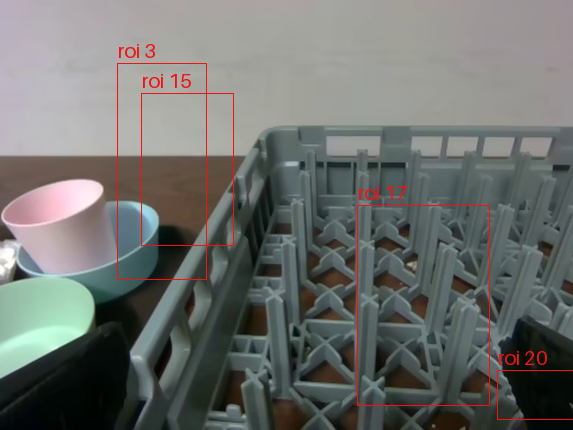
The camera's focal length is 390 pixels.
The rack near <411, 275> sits 34.1 centimetres from the camera.
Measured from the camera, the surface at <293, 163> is 45.8 centimetres away.
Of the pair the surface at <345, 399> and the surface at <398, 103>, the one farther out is the surface at <398, 103>.
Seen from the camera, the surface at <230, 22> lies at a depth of 53.8 centimetres.
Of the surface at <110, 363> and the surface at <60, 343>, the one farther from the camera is the surface at <60, 343>.
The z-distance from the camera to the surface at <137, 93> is 61.0 centimetres.
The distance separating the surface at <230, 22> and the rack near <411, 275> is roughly 42.1 centimetres.
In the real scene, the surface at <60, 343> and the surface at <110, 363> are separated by 27.5 centimetres, point to point.
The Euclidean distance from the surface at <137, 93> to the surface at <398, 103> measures 39.6 centimetres.
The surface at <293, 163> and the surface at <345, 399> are 28.1 centimetres apart.
